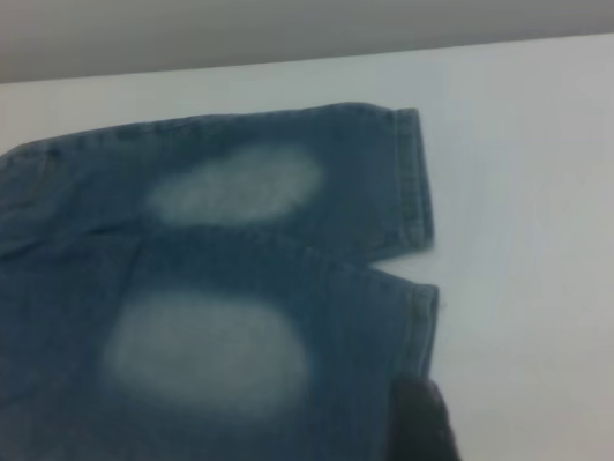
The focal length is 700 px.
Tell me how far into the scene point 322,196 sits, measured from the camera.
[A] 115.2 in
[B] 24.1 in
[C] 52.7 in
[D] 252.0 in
B
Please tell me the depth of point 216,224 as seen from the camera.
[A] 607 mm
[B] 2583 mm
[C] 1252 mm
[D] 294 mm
A
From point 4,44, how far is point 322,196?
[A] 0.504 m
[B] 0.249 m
A
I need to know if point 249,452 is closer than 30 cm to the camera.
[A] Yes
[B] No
B
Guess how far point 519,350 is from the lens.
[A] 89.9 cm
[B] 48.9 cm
B
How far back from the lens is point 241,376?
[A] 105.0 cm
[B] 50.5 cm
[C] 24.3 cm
B
